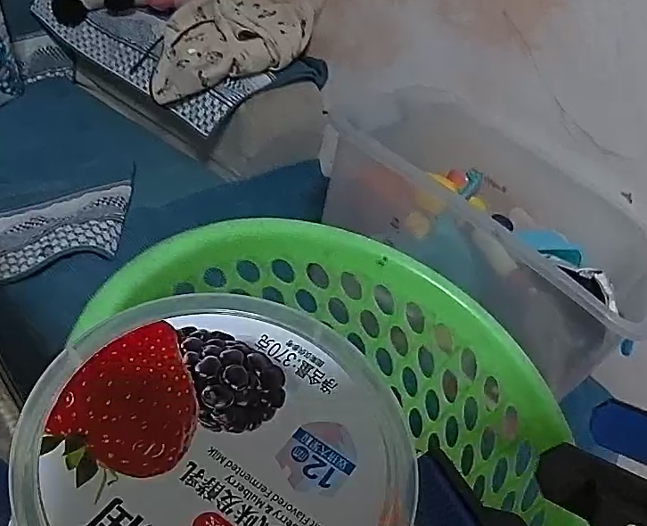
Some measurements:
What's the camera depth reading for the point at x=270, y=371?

Around 122 millimetres.

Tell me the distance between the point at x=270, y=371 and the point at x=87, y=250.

About 633 millimetres.

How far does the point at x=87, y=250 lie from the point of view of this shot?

About 679 millimetres from the camera.

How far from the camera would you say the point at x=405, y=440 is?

Depth: 117 millimetres.

